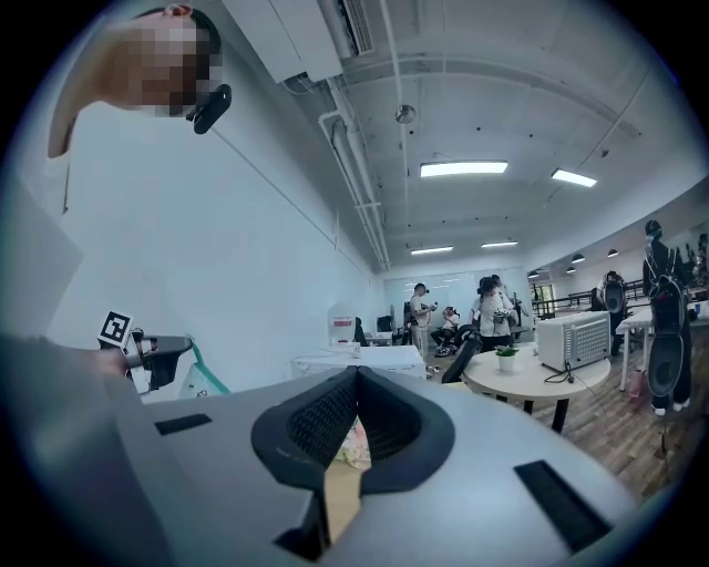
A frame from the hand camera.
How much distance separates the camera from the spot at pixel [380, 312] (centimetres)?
524.9 centimetres, roughly.
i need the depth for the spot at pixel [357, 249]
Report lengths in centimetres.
Approximately 365.6 centimetres.
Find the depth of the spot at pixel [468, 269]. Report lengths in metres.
Somewhere near 4.762 metres.
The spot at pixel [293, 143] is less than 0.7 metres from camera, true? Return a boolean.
False
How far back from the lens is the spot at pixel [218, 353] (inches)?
24.9 inches from the camera.
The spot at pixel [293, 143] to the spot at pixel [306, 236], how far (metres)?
Estimated: 1.021 metres.
